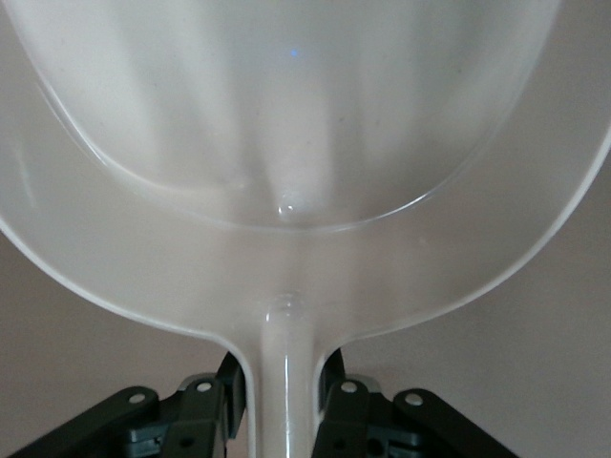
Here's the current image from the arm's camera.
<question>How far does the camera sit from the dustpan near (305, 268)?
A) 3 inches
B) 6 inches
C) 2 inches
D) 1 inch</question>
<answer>B</answer>
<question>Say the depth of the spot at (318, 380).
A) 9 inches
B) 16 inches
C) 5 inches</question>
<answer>C</answer>
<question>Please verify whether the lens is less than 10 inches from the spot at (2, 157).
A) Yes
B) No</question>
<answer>A</answer>
